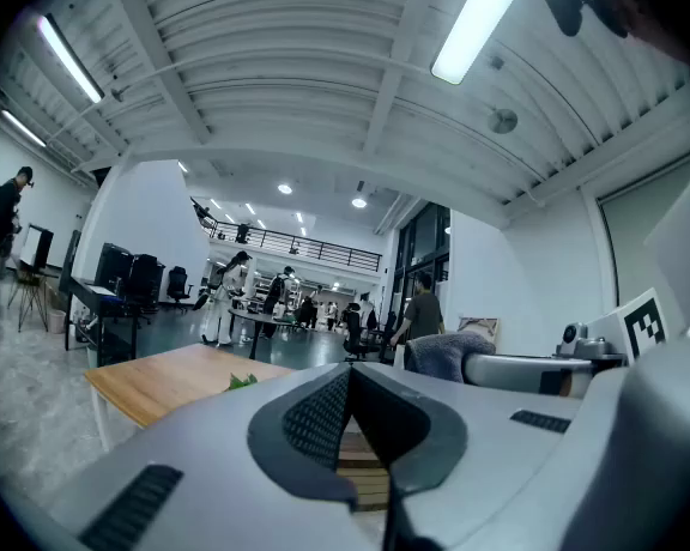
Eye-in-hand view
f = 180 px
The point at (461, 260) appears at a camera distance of 275 cm.
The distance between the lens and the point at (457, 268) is 284 cm.
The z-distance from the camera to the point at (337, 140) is 159 cm.
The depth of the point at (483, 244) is 229 cm.
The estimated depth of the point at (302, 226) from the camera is 703 cm.
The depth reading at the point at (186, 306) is 419 cm.
